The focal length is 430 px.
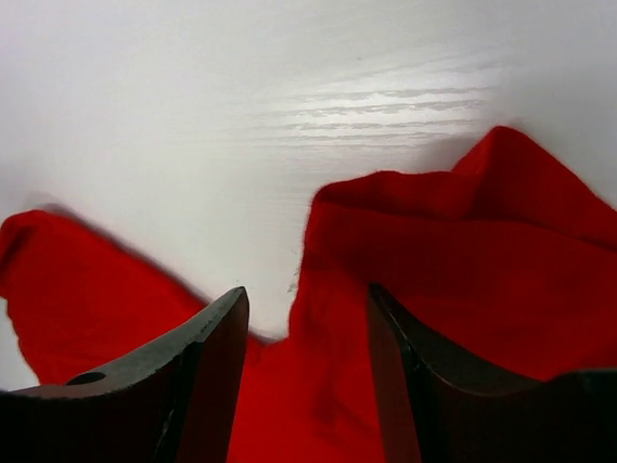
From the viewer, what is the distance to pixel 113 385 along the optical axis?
0.07 metres

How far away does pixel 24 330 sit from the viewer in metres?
0.38

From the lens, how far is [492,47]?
0.452ft

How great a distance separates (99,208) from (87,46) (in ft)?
0.33

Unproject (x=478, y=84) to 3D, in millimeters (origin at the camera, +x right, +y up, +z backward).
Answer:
(58, 50, -143)

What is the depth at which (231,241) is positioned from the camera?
0.765 feet

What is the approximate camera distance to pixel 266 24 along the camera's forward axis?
7.05 inches

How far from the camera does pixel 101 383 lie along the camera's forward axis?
0.07 metres

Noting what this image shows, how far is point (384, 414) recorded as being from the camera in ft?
0.35

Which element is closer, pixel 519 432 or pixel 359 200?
pixel 519 432

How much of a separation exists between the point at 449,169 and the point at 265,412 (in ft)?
0.58

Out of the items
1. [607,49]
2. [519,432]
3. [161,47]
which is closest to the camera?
[519,432]

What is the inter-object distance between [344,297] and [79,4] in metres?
0.21

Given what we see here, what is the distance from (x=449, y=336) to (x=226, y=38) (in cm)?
16.0

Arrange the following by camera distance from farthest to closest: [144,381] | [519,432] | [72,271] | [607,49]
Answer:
[72,271] → [607,49] → [144,381] → [519,432]

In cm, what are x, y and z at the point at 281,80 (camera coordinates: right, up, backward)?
(-1.1, 6.4, -18.4)

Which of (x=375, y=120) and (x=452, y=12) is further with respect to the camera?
(x=375, y=120)

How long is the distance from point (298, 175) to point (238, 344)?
3.58 inches

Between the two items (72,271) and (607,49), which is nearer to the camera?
(607,49)

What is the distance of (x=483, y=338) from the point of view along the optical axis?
16.5 centimetres

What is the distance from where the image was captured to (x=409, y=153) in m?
0.16

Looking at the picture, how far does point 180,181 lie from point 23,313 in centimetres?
23.7

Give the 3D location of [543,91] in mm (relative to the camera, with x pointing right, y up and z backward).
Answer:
(75, 45, -134)
